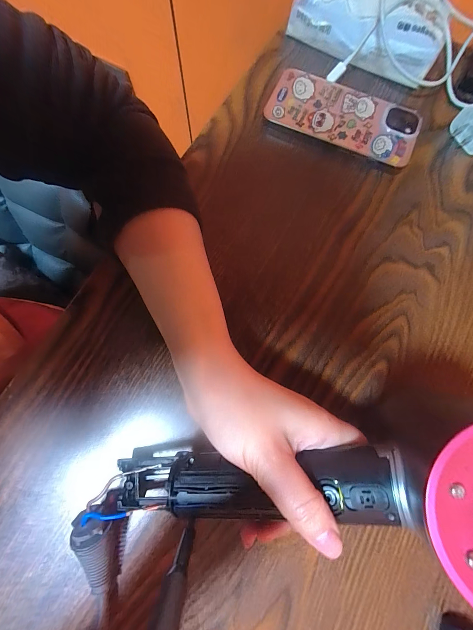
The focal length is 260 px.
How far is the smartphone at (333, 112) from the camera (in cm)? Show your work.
Edges: (272, 90), (415, 143)
Actual span across the view ≈ 14.2 cm
Apparent span = √((415 - 272)² + (143 - 90)²) = 153 px
Distance = focal length × actual span / apparent span = 260 × 14.2 / 153 = 24.1 cm
